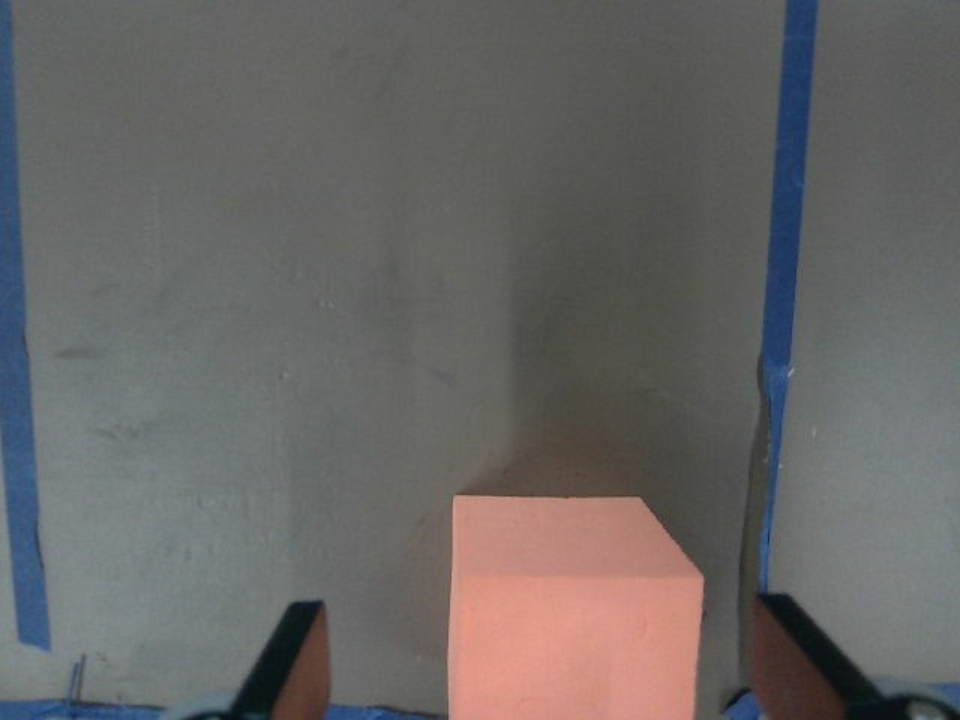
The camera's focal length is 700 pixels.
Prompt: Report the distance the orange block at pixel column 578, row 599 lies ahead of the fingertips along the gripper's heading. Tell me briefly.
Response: Around 0.3 inches to go.

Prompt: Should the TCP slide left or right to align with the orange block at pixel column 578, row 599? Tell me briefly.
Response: Right, that's it.

